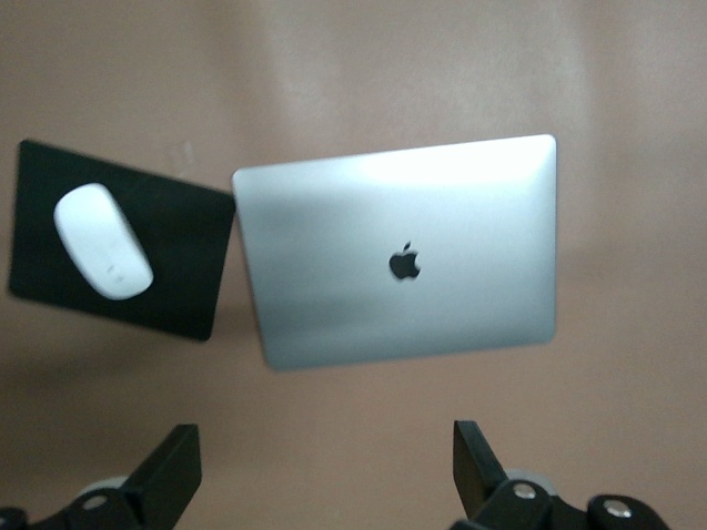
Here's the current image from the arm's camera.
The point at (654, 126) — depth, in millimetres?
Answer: Approximately 399 mm.
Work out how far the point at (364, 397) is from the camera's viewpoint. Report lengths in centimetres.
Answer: 46.9 cm, roughly.
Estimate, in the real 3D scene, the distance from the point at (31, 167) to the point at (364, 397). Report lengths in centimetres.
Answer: Roughly 40.0 cm in a straight line.
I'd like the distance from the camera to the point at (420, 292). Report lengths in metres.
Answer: It's about 0.433 m away.
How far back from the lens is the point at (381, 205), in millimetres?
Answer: About 411 mm from the camera.
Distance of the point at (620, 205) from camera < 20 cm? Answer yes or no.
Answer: no
